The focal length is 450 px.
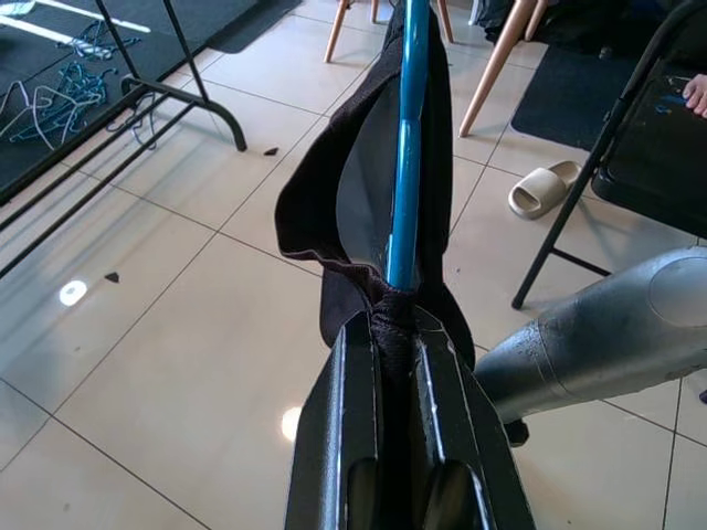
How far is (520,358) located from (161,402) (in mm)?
758

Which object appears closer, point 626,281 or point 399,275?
point 399,275

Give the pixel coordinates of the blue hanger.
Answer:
(409,145)

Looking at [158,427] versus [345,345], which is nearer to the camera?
[345,345]

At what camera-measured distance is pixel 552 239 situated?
0.87 metres

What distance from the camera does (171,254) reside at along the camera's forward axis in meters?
1.12

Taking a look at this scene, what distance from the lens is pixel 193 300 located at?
1041 millimetres

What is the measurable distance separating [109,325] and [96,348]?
2.30 inches

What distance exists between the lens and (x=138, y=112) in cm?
146.9

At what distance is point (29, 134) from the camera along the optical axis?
1.38 meters

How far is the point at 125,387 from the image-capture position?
91.9cm

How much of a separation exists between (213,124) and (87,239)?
54.4 cm

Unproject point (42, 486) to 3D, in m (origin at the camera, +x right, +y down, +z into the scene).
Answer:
(-0.574, 0.412, 0.815)

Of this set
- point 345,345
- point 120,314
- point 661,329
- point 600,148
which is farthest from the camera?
point 120,314

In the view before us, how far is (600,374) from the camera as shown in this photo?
0.36 metres

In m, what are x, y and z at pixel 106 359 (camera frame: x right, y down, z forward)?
(-0.533, 0.209, 0.952)

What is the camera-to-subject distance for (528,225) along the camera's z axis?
1169 mm

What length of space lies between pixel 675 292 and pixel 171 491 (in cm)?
85.1
